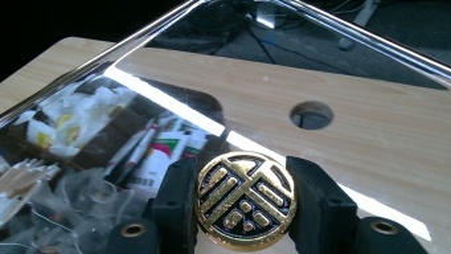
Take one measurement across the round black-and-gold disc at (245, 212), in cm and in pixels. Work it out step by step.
Physical size ≈ 3.2 cm
Edge pixels: (245, 152), (245, 250)
Size in the image = 250 - 152 = 98 px
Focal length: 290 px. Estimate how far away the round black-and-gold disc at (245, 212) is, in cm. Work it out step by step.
Depth = focal length × physical size / size in the image = 290 × 3.2 / 98 = 9.5 cm
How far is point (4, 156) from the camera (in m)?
0.340
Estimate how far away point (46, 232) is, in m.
0.241
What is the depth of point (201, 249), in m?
0.259
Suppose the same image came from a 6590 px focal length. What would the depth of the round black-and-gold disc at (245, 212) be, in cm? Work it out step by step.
Depth = focal length × physical size / size in the image = 6590 × 3.2 / 98 = 215.2 cm
